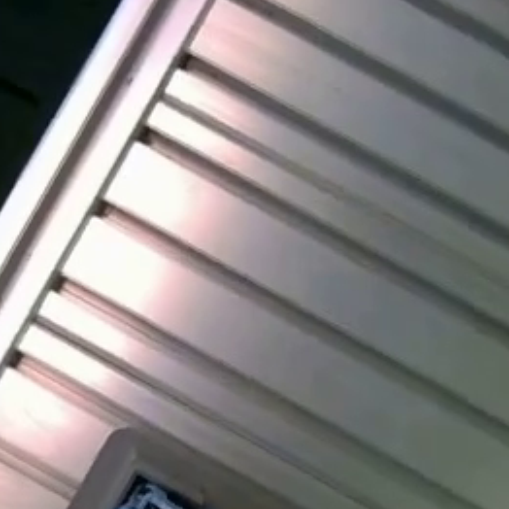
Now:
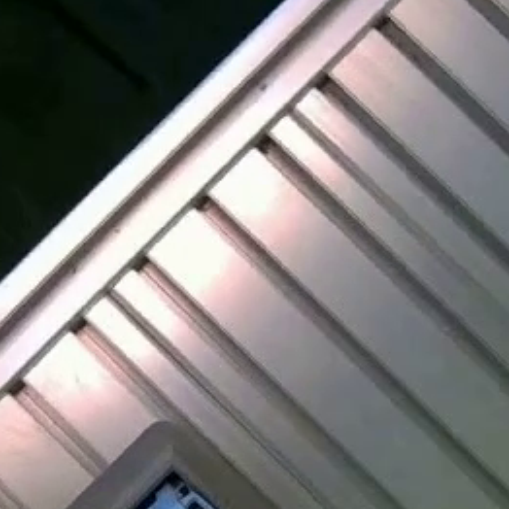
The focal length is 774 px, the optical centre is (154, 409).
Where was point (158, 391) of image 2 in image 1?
[111, 402]
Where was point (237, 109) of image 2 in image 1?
[112, 107]
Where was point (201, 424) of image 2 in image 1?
[161, 423]
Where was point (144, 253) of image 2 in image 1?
[59, 272]
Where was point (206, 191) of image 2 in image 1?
[102, 196]
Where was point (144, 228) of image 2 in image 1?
[52, 247]
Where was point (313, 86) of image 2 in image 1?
[177, 67]
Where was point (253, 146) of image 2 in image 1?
[135, 140]
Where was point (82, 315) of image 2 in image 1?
[16, 348]
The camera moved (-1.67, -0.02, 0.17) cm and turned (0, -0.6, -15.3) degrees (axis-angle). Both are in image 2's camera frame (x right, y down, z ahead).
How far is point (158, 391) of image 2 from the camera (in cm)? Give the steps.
In image 1: (111, 402)
Lens distortion: small
Corrected for the turn = (111, 402) rotated by (0, 0.6, 15.3) degrees = (122, 392)
Parallax in x = 122 - 158 = -36 px
Pixels from centre = 122 - 154 = -32 px
Depth = (focal length * move right - pixels from centre * move ahead) / parallax = (774 * (-1.67) - (-32) * 0.17) / (-36) = (-1292.58 - (-5.44)) / (-36) = -1287.14 / (-36) = 35.8 cm
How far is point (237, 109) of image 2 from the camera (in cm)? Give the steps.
In image 1: (112, 107)
Lens distortion: small
Corrected for the turn = (112, 107) rotated by (0, 0.6, 15.3) degrees = (201, 108)
Parallax in x = 201 - 237 = -36 px
Pixels from centre = 201 - 154 = 47 px
Depth = (focal length * move right - pixels from centre * move ahead) / parallax = (774 * (-1.67) - 47 * 0.17) / (-36) = (-1292.58 - 7.99) / (-36) = -1300.57 / (-36) = 36.1 cm
